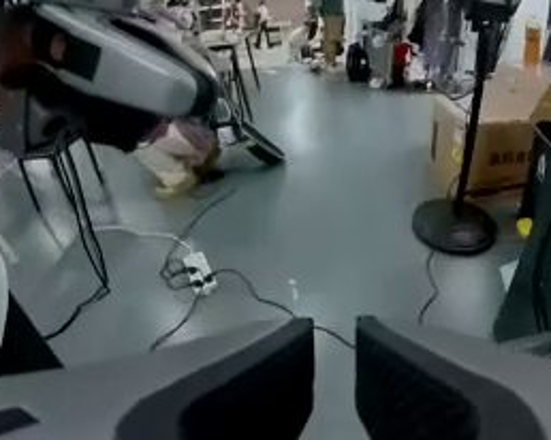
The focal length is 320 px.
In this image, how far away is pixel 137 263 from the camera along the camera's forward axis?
149.9 cm

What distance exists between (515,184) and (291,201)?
4.118ft

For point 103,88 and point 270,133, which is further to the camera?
point 270,133

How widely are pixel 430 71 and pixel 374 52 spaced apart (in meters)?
0.761

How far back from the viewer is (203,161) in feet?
6.707

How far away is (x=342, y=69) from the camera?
4.168 metres

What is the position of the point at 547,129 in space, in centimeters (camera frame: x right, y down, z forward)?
(123.0, -37.8, 110.8)

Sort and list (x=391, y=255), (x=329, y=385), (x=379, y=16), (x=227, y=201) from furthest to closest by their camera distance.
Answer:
(x=379, y=16) > (x=227, y=201) > (x=391, y=255) > (x=329, y=385)

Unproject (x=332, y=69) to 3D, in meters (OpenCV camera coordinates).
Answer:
(0.772, -2.151, 4.235)

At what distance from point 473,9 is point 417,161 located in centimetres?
121.9

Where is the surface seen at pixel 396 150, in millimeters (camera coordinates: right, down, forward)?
(851, -482, 2136)

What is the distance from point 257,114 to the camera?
2.978m

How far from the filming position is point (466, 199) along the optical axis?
1530 millimetres

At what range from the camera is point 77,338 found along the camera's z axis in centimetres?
119.0

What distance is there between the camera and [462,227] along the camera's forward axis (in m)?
1.362

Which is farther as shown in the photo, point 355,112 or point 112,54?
point 355,112

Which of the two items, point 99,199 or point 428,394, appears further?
point 99,199

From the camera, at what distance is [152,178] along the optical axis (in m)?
2.141

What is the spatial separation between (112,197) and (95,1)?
2.040 m

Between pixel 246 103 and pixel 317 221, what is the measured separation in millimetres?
1637

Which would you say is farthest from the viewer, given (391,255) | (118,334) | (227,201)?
(227,201)

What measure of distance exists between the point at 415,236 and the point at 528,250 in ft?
2.314

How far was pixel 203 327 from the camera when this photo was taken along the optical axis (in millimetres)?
1199
